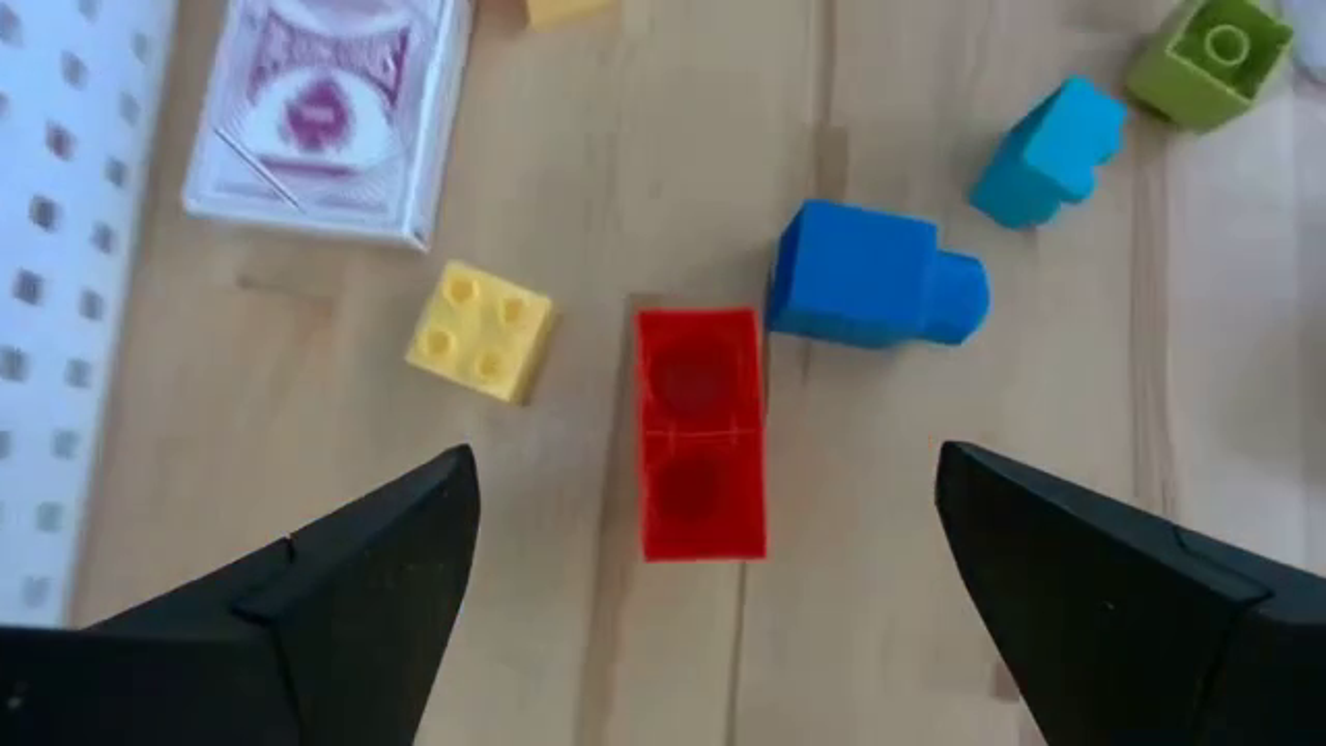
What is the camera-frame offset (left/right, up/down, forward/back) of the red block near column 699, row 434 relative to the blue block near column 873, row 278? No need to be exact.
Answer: left by 2 inches, down by 2 inches, back by 0 inches
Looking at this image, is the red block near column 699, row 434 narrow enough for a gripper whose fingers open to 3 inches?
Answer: yes
